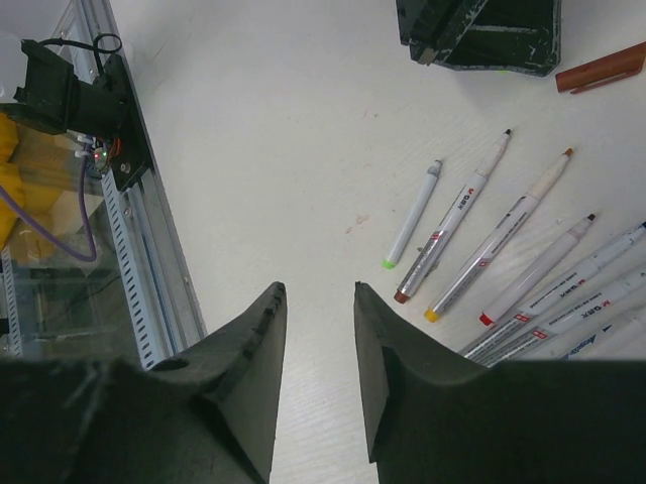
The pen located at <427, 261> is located 13.6 cm from the end effector's fingertips.
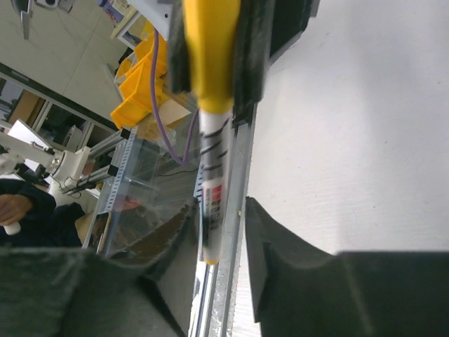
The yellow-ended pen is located 10.2 cm from the end effector's fingertips.
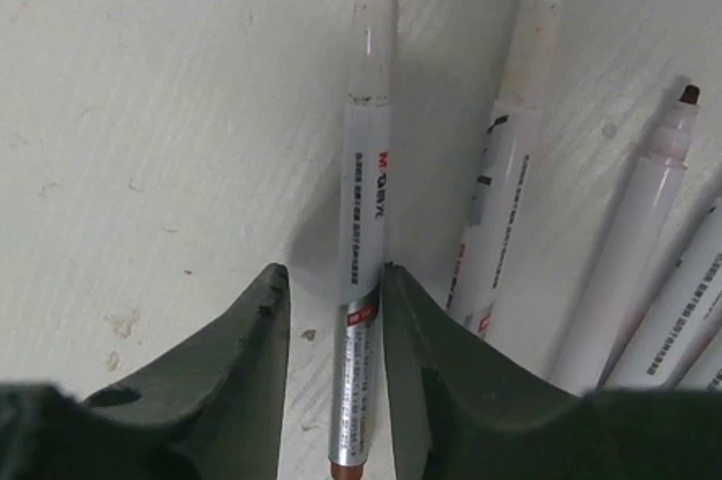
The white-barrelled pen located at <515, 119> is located 5.5 cm from the end effector's fingertips.
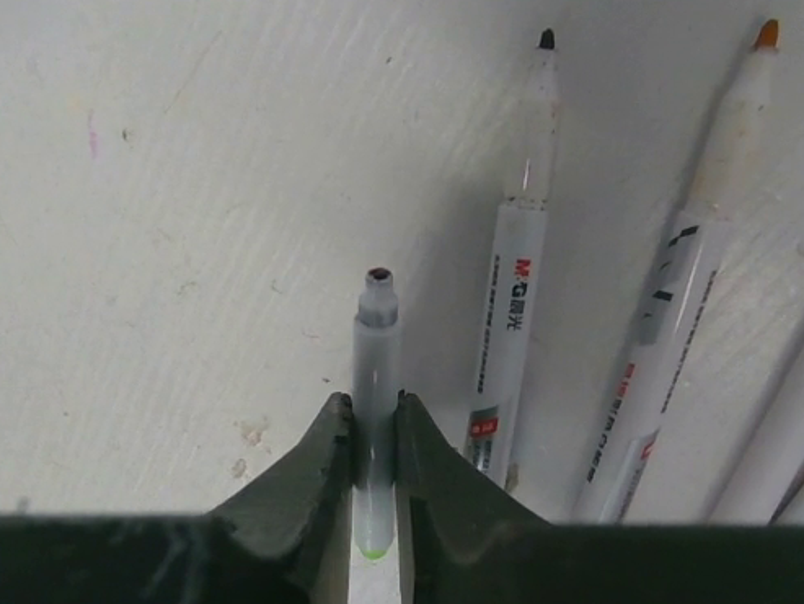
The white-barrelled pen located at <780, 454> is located 8.5 cm from the end effector's fingertips.
